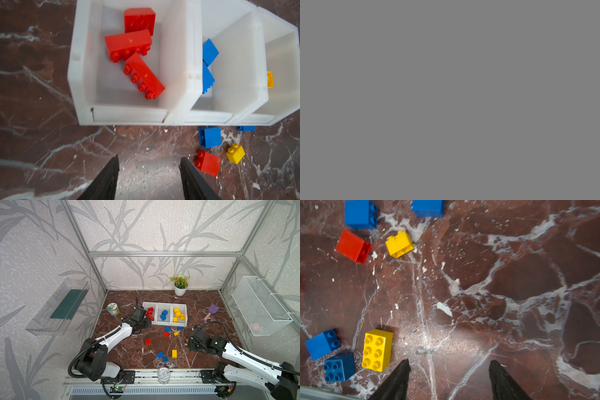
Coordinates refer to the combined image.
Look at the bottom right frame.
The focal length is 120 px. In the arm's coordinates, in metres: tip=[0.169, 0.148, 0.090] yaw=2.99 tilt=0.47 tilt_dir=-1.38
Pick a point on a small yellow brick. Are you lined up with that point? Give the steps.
Small yellow brick: at (399, 244)
Where the gripper would land: (456, 330)
Offset right in the picture ≈ -0.077 m
Offset up in the picture ≈ 0.114 m
Picture right, in the arm's axes = (cos(yaw), sin(yaw)) = (cos(2.99), sin(2.99)) = (-0.989, 0.151)
Picture up, in the arm's axes = (-sin(yaw), cos(yaw)) = (-0.151, -0.989)
Move = offset right × picture right + offset up × picture up = -0.077 × (-0.989, 0.151) + 0.114 × (-0.151, -0.989) = (0.059, -0.124) m
Goal = tip + move = (0.169, 0.148) + (0.059, -0.124) = (0.228, 0.024) m
Distance to move = √(0.059² + (-0.124)²) = 0.137 m
Lined up (within 0.02 m)? 0.137 ≥ 0.02, so no
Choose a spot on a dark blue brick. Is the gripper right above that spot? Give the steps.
Dark blue brick: at (338, 367)
Where the gripper would land: (456, 330)
Offset right in the picture ≈ -0.174 m
Offset up in the picture ≈ -0.053 m
Picture right, in the arm's axes = (cos(yaw), sin(yaw)) = (cos(2.99), sin(2.99)) = (-0.989, 0.151)
Picture up, in the arm's axes = (-sin(yaw), cos(yaw)) = (-0.151, -0.989)
Move = offset right × picture right + offset up × picture up = -0.174 × (-0.989, 0.151) + (-0.053) × (-0.151, -0.989) = (0.180, 0.026) m
Goal = tip + move = (0.169, 0.148) + (0.180, 0.026) = (0.349, 0.174) m
Distance to move = √(0.180² + 0.026²) = 0.182 m
Lined up (within 0.02 m)? 0.182 ≥ 0.02, so no
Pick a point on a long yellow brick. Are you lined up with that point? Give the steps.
Long yellow brick: at (376, 349)
Where the gripper would land: (456, 330)
Offset right in the picture ≈ -0.112 m
Offset up in the picture ≈ -0.023 m
Picture right, in the arm's axes = (cos(yaw), sin(yaw)) = (cos(2.99), sin(2.99)) = (-0.989, 0.151)
Picture up, in the arm's axes = (-sin(yaw), cos(yaw)) = (-0.151, -0.989)
Move = offset right × picture right + offset up × picture up = -0.112 × (-0.989, 0.151) + (-0.023) × (-0.151, -0.989) = (0.114, 0.006) m
Goal = tip + move = (0.169, 0.148) + (0.114, 0.006) = (0.283, 0.154) m
Distance to move = √(0.114² + 0.006²) = 0.114 m
Lined up (within 0.02 m)? 0.114 ≥ 0.02, so no
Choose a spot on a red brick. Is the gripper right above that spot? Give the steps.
Red brick: at (353, 246)
Where the gripper would land: (456, 330)
Offset right in the picture ≈ -0.147 m
Offset up in the picture ≈ 0.115 m
Picture right, in the arm's axes = (cos(yaw), sin(yaw)) = (cos(2.99), sin(2.99)) = (-0.989, 0.151)
Picture up, in the arm's axes = (-sin(yaw), cos(yaw)) = (-0.151, -0.989)
Move = offset right × picture right + offset up × picture up = -0.147 × (-0.989, 0.151) + 0.115 × (-0.151, -0.989) = (0.128, -0.136) m
Goal = tip + move = (0.169, 0.148) + (0.128, -0.136) = (0.297, 0.012) m
Distance to move = √(0.128² + (-0.136)²) = 0.187 m
Lined up (within 0.02 m)? 0.187 ≥ 0.02, so no
